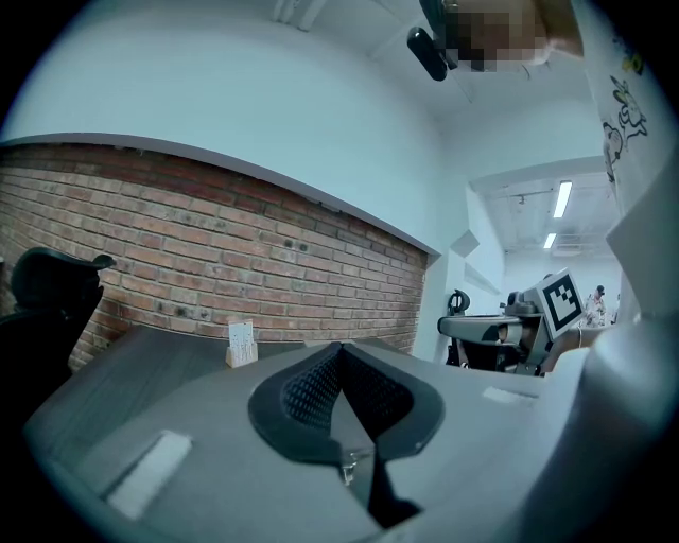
Compute the norm of the vector from point x=442, y=288 to point x=216, y=283. (in m)
=> 1.401 meters.
From the camera, how far is point x=442, y=288 (m)?
=> 1.118 meters.
Which is at less depth: point x=450, y=322 or point x=403, y=263?
=> Point x=450, y=322.
distance from camera to point x=429, y=335 (m)?
=> 1.113 meters.
Please tell me the depth of point x=248, y=237 as seen from the camera. (in m)
=> 0.583 meters.
